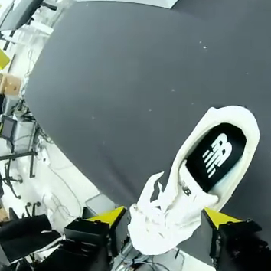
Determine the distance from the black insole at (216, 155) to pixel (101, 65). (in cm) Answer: My estimate is 29.3 cm.
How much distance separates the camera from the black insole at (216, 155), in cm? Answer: Its depth is about 19.5 cm.
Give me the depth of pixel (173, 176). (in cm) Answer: It's roughly 16.7 cm from the lens.
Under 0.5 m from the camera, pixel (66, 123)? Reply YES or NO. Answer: YES
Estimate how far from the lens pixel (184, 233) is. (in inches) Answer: It's roughly 6.8 in from the lens.
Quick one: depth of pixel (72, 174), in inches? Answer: It's roughly 55.4 in from the lens.
